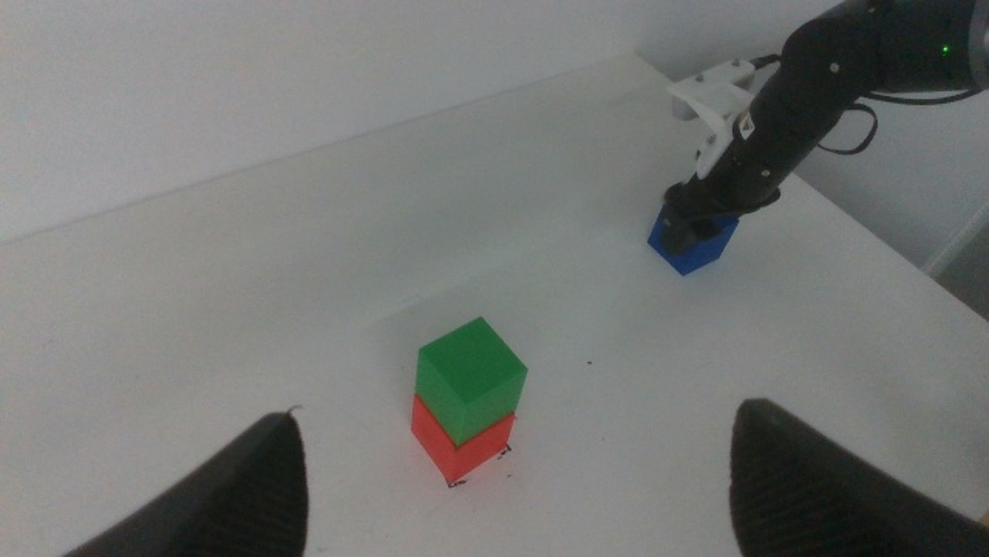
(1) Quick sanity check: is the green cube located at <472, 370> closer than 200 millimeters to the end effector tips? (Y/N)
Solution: N
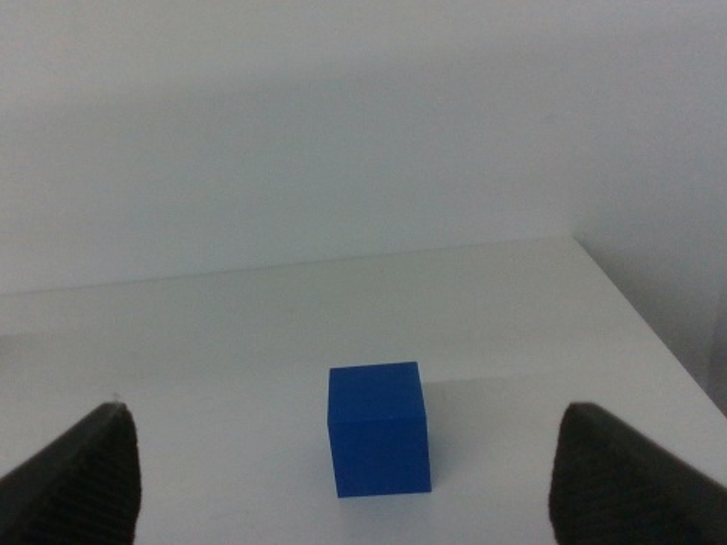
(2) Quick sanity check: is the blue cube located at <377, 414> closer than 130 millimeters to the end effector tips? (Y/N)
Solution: N
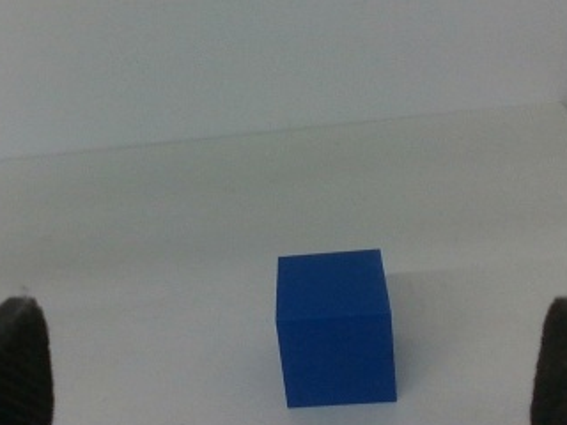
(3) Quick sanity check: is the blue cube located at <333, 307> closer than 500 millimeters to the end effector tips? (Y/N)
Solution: Y
